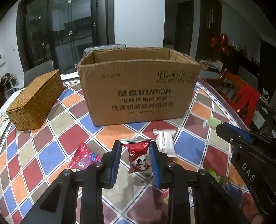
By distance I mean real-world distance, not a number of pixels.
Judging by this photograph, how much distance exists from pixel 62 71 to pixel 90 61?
1556 mm

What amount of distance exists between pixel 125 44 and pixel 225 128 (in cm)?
132.9

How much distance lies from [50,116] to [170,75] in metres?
0.359

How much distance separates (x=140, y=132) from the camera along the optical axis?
242mm

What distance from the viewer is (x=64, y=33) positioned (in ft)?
3.028

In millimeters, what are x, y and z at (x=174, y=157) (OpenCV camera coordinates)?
(72, 89, 195)

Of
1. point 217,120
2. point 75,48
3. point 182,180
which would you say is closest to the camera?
point 182,180

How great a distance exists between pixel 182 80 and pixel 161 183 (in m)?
0.186

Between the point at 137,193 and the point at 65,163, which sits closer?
the point at 137,193

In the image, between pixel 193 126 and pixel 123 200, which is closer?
pixel 123 200

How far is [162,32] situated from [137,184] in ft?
4.780

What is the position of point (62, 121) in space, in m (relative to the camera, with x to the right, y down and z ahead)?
(-0.212, 0.027, 0.257)

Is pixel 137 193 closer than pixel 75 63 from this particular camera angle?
Yes

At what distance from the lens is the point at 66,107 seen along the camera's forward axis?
11.99 inches

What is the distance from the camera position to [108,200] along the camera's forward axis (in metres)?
0.130

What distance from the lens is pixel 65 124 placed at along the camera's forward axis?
250 millimetres

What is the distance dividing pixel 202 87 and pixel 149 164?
459 millimetres

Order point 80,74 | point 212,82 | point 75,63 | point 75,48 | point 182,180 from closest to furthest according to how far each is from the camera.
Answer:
point 182,180 < point 80,74 < point 212,82 < point 75,48 < point 75,63

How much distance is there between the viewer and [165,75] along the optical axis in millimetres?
184

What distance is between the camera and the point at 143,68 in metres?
0.169

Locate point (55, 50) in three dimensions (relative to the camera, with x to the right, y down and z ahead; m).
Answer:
(-1.152, -0.882, 1.045)

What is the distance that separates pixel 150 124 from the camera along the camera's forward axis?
0.853 feet

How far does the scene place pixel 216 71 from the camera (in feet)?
6.125
